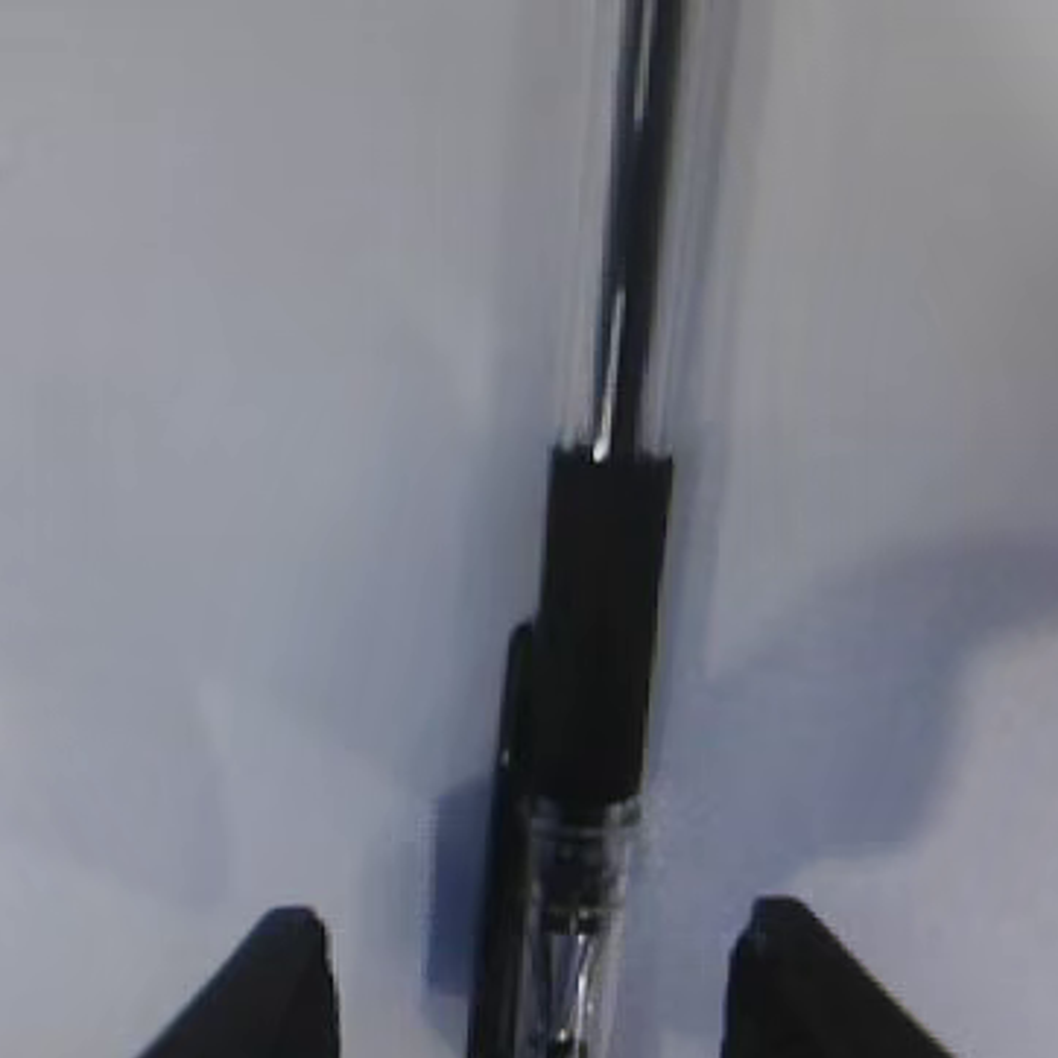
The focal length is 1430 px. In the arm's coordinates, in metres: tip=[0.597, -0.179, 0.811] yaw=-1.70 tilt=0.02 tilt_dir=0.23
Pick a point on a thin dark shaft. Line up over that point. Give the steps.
Thin dark shaft: at (653, 100)
Going straight down, the gripper lands at: (523, 906)
Gap right in the image ~ 0.010 m
Gap up in the image ~ 0.066 m
Image right, in the arm's axes = (cos(yaw), sin(yaw)) = (cos(-1.70), sin(-1.70)) = (-0.129, -0.992)
Image up, in the arm's axes = (-sin(yaw), cos(yaw)) = (0.992, -0.129)
Move = gap right * image right + gap up * image up = 0.010 * (-0.129, -0.992) + 0.066 * (0.992, -0.129) = (0.064, -0.018) m
Goal = tip + move = (0.597, -0.179) + (0.064, -0.018) = (0.661, -0.197) m
Length of the move = sqrt(0.064**2 + (-0.018)**2) = 0.066 m
Lined up before moving (within 0.02 m)? 0.066 >= 0.02, so no
